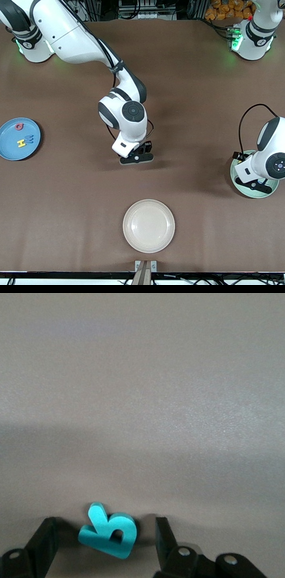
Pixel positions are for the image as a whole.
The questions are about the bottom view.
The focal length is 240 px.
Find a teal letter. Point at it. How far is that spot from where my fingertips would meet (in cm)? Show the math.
Where the fingertips would meet: pixel (106, 525), depth ≈ 16.4 cm
Teal letter: pixel (108, 530), depth ≈ 14.8 cm
Forward = object depth − fingertip depth = 14.8 − 16.4 = -1.6 cm
Right of the fingertips ≈ 0.2 cm
Down from the fingertips ≈ -0.3 cm
Total distance = √(forward² + right² + down²) = √((-1.6)² + 0.2² + (-0.3)²) = 1.6 cm
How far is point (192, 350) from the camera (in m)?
0.157
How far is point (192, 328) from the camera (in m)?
0.157
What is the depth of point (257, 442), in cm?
16.1
